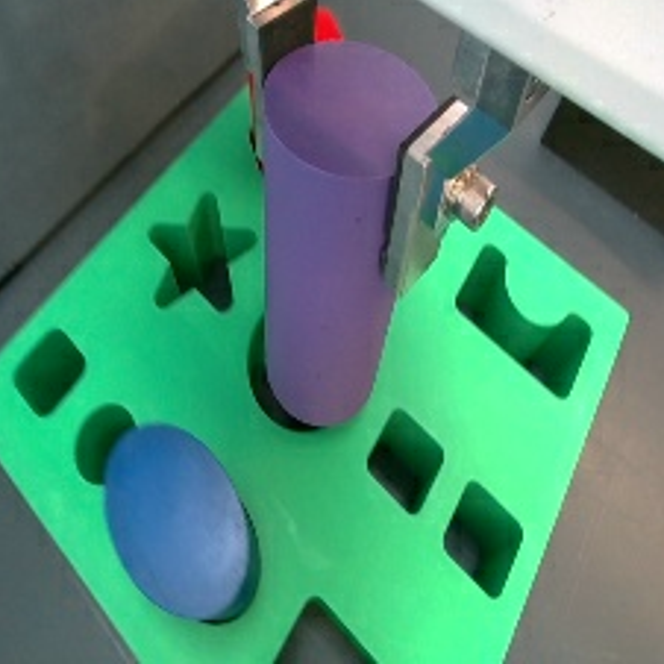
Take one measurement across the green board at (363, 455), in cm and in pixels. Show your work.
True size ≈ 24.1 cm
Edges: (42, 309), (547, 539)
Apparent size = sqrt((547 - 42)^2 + (539 - 309)^2) = 555 px
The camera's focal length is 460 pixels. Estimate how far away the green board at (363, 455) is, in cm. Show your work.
Distance = focal length * true size / apparent size = 460 * 24.1 / 555 = 20.0 cm
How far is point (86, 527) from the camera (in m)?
0.186
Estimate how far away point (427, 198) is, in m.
0.115
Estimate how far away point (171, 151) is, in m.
0.322
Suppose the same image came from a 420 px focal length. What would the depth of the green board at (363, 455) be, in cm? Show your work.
Distance = focal length * true size / apparent size = 420 * 24.1 / 555 = 18.2 cm
